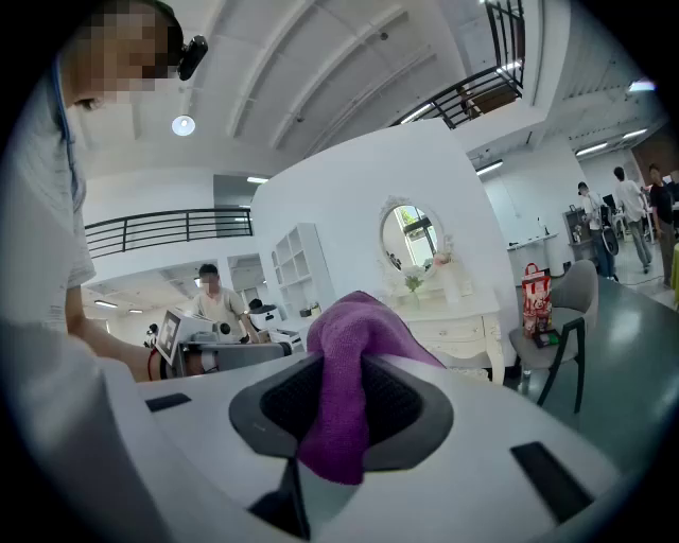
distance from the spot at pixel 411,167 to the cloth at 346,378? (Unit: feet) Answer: Roughly 4.6 ft in a straight line.
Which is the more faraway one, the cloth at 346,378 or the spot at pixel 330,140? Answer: The spot at pixel 330,140 is more distant.
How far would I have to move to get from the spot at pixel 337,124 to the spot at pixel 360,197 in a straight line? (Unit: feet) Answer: I'd say 15.3 ft.
